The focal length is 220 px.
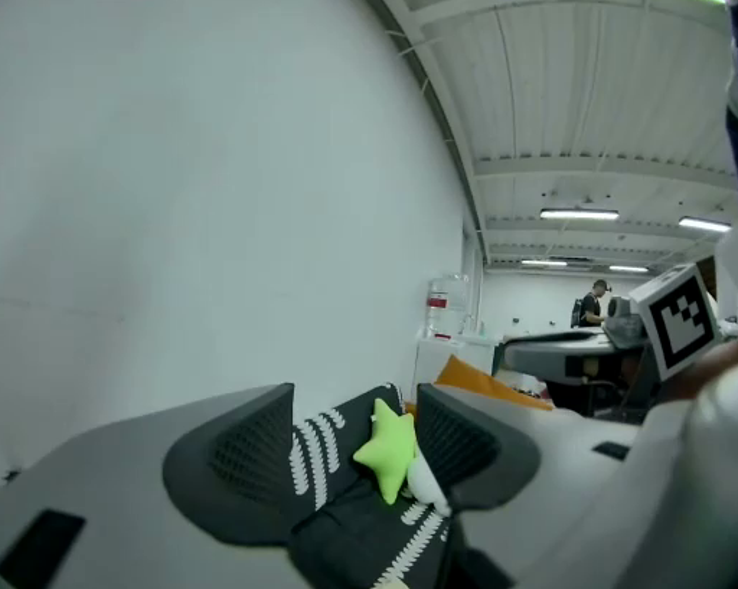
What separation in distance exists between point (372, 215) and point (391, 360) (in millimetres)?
704

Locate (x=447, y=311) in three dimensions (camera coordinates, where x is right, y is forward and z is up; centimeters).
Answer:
(51.3, 139.2, -11.5)

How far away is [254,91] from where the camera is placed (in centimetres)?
35.7

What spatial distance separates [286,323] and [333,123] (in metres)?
0.658

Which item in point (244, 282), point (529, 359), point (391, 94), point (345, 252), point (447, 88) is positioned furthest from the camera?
point (447, 88)

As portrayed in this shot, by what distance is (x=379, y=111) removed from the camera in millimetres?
826

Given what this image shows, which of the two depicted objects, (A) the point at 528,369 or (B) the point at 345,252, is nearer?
(A) the point at 528,369

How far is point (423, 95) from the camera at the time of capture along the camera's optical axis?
4.333 ft

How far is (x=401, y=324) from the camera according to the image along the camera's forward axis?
3.754 feet

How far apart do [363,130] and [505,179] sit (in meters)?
2.586

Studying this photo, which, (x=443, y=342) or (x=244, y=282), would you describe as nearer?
(x=244, y=282)

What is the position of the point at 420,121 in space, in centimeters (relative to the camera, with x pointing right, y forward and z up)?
(37.8, 125.2, 120.1)

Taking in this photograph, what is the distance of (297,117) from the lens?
1.568 ft

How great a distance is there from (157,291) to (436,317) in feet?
4.628

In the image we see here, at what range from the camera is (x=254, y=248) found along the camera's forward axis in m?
0.441

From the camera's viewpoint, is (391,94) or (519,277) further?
(519,277)

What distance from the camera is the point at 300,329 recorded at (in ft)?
1.890

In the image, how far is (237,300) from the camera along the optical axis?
418mm

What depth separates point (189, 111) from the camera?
25.8 centimetres

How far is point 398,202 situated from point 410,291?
0.484 metres

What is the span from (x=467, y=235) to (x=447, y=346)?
3099mm

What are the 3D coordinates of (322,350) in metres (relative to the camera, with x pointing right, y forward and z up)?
(-0.143, 0.655, -0.176)

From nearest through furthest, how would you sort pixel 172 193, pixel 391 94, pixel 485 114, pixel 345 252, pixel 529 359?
1. pixel 529 359
2. pixel 172 193
3. pixel 345 252
4. pixel 391 94
5. pixel 485 114
